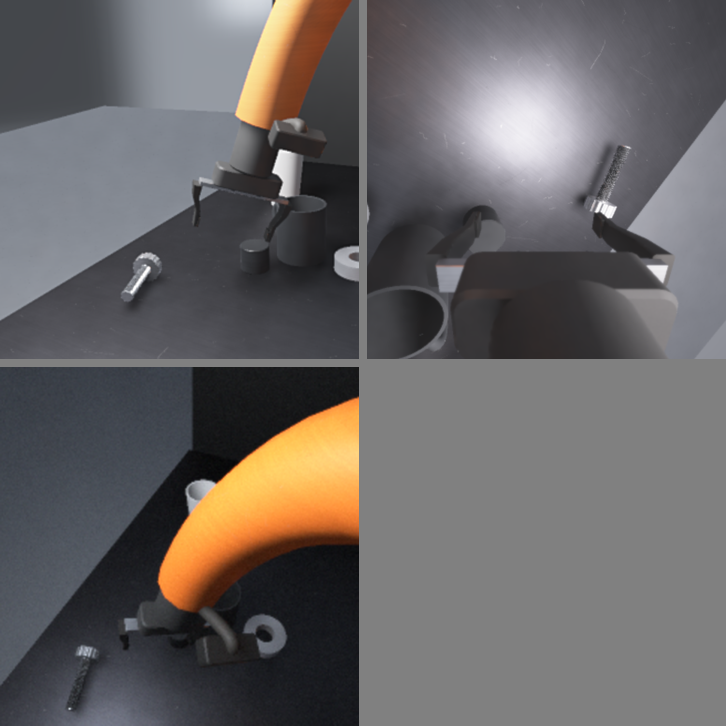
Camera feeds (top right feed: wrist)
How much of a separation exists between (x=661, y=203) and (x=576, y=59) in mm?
1781

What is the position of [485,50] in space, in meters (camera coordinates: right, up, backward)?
(-0.058, 0.120, -0.167)

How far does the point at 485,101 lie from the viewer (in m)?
0.179

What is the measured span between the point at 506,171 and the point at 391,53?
0.145m

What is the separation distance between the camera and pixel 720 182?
2031mm

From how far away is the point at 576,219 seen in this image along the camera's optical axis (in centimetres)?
28.4

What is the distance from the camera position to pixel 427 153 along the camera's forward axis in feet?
0.546

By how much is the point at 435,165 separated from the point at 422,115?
4.8cm

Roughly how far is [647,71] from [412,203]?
12.49 inches

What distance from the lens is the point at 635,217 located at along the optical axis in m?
0.341

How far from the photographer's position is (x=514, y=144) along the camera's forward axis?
0.677 feet

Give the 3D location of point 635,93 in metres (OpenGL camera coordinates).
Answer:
(0.109, 0.110, -0.265)

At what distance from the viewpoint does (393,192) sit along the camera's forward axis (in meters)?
0.161

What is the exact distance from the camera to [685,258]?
2.194 metres

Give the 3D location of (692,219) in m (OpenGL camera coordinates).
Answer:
(1.306, -0.369, -2.025)

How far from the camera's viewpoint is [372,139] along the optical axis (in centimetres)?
14.2
